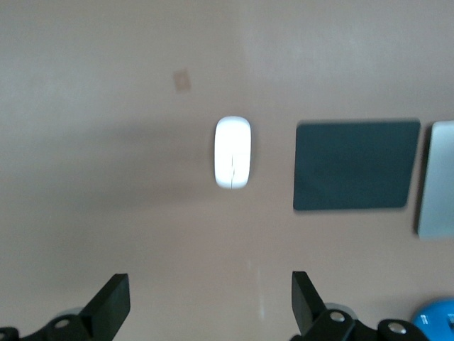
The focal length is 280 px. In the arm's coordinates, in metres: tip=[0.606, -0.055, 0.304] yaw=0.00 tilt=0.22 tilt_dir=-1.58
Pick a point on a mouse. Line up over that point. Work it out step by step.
Mouse: pixel (233, 153)
Going straight down, the gripper lands at: (222, 156)
Error right in the picture ≈ 0.016 m
Error up in the picture ≈ 0.005 m
Picture right, in the arm's axes = (cos(yaw), sin(yaw)) = (cos(0.00), sin(0.00)) = (1.000, 0.000)
Picture up, in the arm's axes = (-sin(yaw), cos(yaw)) = (0.000, 1.000)
Move = error right × picture right + error up × picture up = 0.016 × (1.000, 0.000) + 0.005 × (0.000, 1.000) = (0.016, 0.005) m
Target = tip + move = (0.606, -0.055) + (0.016, 0.005) = (0.622, -0.050) m
Length of the move = √(0.016² + 0.005²) = 0.017 m
Lined up to begin with (within 0.02 m)? 0.017 < 0.02, so yes
